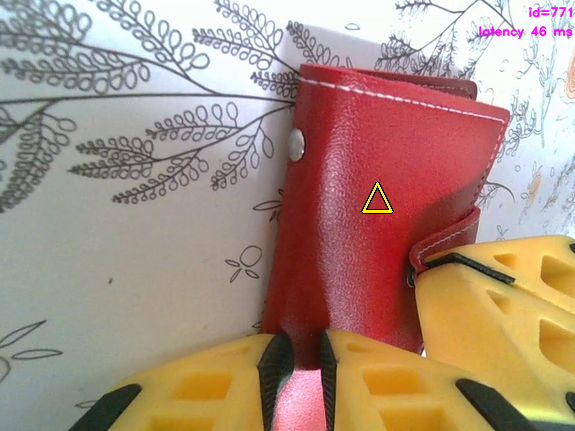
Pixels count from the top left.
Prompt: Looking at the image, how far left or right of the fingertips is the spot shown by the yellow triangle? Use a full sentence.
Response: Relative to the jaws, the side-to-side position of the spot shown by the yellow triangle is 1.9 centimeters right.

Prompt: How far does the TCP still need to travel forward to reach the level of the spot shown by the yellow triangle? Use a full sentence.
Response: Along the tool axis, the spot shown by the yellow triangle sits beyond the tool tip by 0.9 centimeters.

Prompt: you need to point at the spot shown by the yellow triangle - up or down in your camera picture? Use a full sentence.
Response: To line up on the spot shown by the yellow triangle, the camera view shows the gripper should go up.

